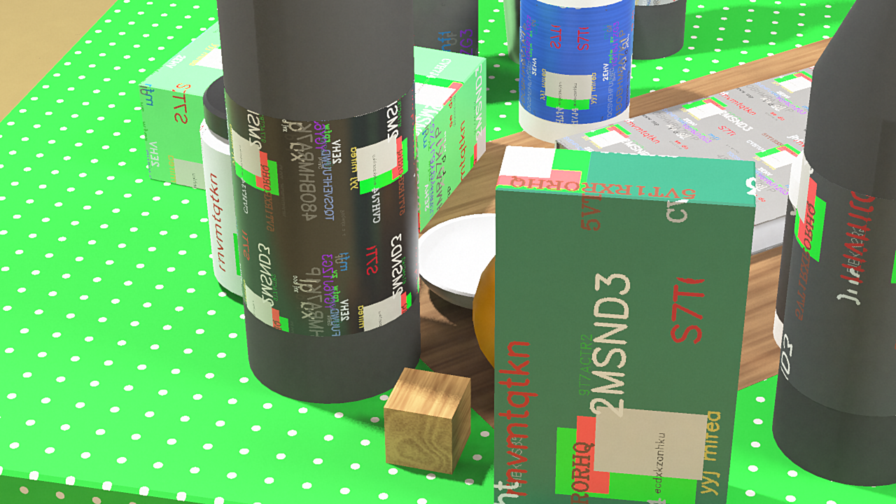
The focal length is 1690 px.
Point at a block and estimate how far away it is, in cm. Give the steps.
Location: (428, 421)
Edges: (419, 468), (435, 372)
Size in pixels = √((435 − 419)² + (468 − 372)²) = 97 px
Actual size ≈ 4.5 cm
Depth = focal length × actual size / size in pixels = 1690 × 4.5 / 97 = 78.4 cm
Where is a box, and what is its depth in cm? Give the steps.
Location: (618, 325)
Edges: (495, 324), (742, 329)
Size in pixels = √((742 − 495)² + (329 − 324)²) = 247 px
Actual size ≈ 10.1 cm
Depth = focal length × actual size / size in pixels = 1690 × 10.1 / 247 = 69.1 cm
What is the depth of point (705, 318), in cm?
68.3
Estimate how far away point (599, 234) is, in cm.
66.9
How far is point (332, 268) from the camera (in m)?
0.784
